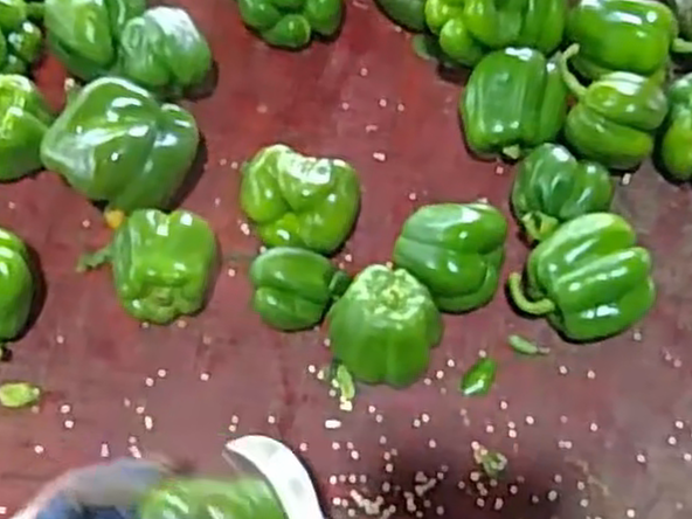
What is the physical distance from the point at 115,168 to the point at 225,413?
187mm

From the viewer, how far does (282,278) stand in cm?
58.7

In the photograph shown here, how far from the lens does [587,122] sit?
62.3cm

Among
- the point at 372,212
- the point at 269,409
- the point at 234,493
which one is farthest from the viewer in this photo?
the point at 372,212

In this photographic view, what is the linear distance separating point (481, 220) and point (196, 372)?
0.745 ft

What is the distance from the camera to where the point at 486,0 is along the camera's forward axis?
618 millimetres

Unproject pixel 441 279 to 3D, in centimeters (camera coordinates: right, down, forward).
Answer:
(6.5, 1.4, 58.1)

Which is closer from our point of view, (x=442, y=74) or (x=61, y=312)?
(x=61, y=312)

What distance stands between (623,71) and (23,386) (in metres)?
0.49

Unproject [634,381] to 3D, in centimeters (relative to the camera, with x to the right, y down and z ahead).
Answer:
(20.6, 8.7, 60.2)

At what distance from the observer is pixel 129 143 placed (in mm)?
610

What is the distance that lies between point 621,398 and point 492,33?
28.1 cm

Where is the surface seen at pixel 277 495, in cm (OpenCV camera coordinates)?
(-3.7, 12.8, 46.7)

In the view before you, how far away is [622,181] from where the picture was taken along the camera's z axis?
667 mm

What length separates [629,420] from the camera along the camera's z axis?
0.59 metres

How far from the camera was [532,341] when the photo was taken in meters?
0.61

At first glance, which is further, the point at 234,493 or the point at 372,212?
the point at 372,212

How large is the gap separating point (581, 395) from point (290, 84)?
344mm

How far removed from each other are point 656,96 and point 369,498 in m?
0.36

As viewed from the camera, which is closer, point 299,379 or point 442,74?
point 299,379

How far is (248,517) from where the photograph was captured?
0.45 metres

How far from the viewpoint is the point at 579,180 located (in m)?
0.60

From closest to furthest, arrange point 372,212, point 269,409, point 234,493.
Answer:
point 234,493 → point 269,409 → point 372,212
